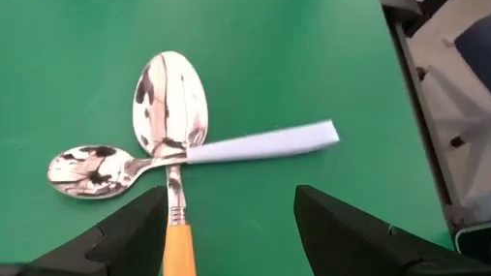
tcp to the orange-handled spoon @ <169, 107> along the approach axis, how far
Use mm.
68 mm along the approach axis.
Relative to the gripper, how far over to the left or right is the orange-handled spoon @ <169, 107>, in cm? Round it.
Best guess: 3 cm to the left.
